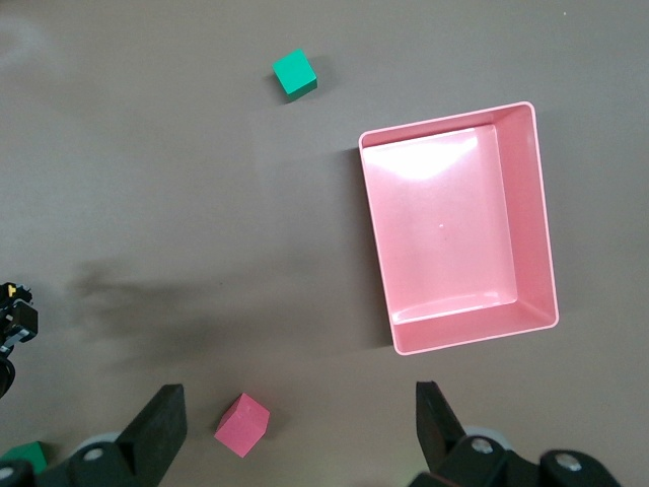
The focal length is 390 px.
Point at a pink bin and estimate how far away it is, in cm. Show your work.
Location: (536, 244)
Edges: (376, 244), (546, 214)
Size in pixels = √((546 − 376)² + (244 − 214)²) = 173 px
Physical size ≈ 25.1 cm
Depth = focal length × physical size ÷ size in pixels = 390 × 25.1 ÷ 173 = 56.6 cm
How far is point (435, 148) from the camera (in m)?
0.625
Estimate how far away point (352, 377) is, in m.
0.679
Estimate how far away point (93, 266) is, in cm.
64.9
